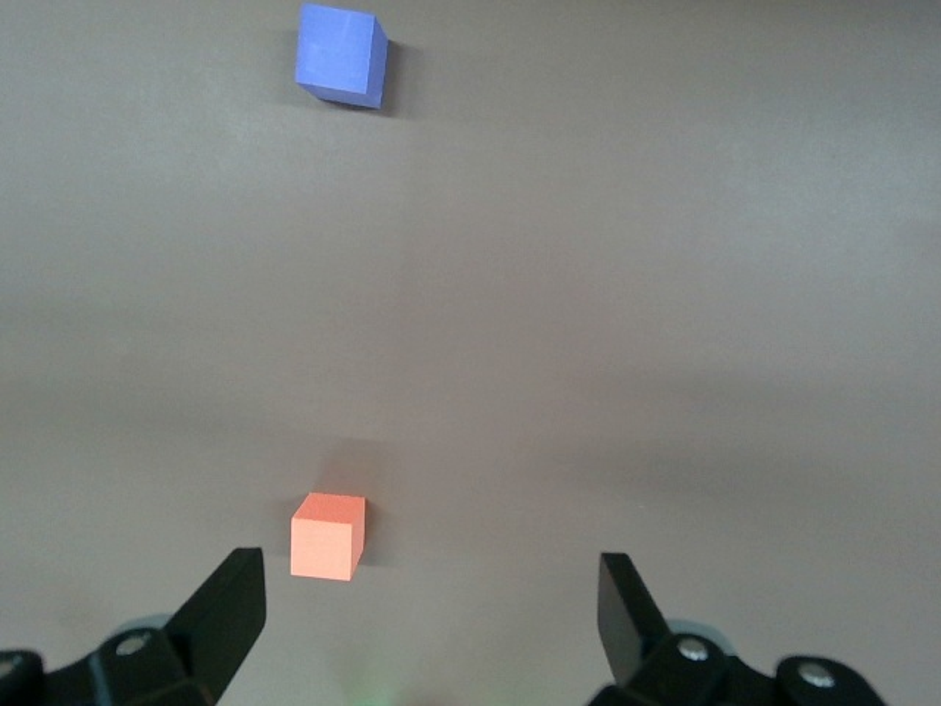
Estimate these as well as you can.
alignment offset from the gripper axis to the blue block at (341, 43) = 9.2 centimeters left; 27.4 centimeters up
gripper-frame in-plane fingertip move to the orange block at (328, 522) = 12.6 centimeters left; 14.6 centimeters down
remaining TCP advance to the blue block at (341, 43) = 32.2 centimeters
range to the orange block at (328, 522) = 54.9 centimeters
